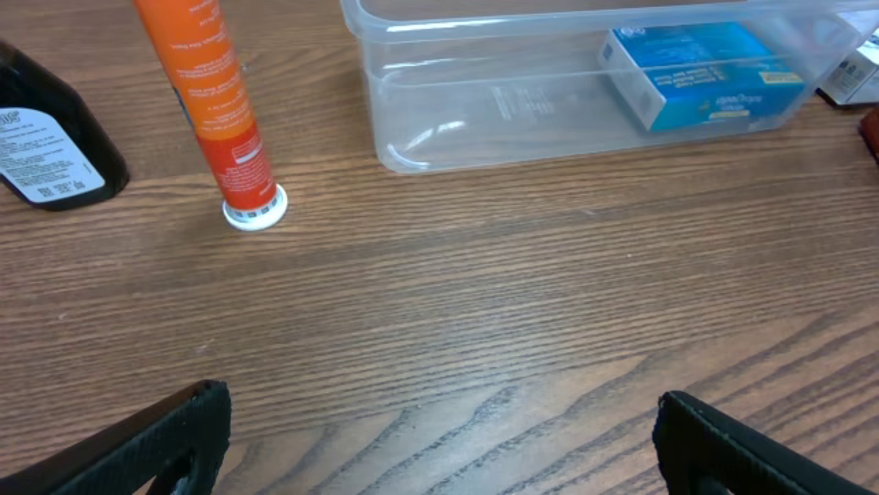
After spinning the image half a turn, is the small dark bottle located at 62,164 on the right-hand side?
yes

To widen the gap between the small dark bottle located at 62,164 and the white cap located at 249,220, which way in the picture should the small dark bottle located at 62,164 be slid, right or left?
left

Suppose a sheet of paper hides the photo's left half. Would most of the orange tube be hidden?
yes

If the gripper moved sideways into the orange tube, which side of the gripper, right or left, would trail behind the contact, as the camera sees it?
right

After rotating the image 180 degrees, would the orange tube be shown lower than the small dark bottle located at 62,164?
yes

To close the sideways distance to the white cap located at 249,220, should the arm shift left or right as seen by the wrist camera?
left

